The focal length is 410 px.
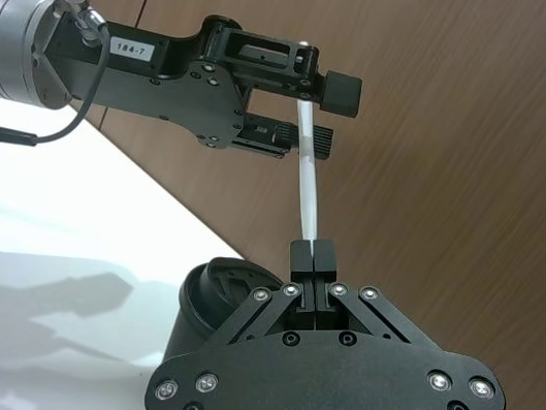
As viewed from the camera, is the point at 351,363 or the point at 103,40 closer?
the point at 351,363

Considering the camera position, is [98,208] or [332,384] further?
[98,208]

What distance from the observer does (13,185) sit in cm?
45.9

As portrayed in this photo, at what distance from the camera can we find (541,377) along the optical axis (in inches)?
14.47

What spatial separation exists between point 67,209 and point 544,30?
51.6cm

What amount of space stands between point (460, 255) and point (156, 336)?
0.974ft

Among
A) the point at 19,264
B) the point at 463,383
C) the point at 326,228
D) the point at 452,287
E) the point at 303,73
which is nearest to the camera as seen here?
the point at 463,383

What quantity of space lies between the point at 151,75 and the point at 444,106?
1.012 feet

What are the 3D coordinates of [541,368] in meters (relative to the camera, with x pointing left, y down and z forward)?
(-0.246, 0.150, 0.367)

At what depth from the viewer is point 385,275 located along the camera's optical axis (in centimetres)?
43.9

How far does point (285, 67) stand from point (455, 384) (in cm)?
14.0

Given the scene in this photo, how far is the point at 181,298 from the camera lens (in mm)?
271

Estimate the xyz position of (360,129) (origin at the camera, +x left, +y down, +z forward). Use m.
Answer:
(-0.097, -0.084, 0.444)

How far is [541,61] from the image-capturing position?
1.161ft

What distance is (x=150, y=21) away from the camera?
0.610 m

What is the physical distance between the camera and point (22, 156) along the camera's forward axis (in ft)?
1.709

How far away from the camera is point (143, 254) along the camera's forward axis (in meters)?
0.450

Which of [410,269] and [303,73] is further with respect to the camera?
[410,269]

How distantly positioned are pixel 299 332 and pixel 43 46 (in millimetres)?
182

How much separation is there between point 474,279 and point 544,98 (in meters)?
0.180

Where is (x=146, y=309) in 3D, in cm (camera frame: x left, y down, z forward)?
(11.7, 9.6, 38.0)

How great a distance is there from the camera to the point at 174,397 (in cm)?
10.8

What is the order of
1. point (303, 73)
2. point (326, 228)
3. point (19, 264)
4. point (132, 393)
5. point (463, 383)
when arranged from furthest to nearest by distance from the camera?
point (326, 228), point (19, 264), point (132, 393), point (303, 73), point (463, 383)
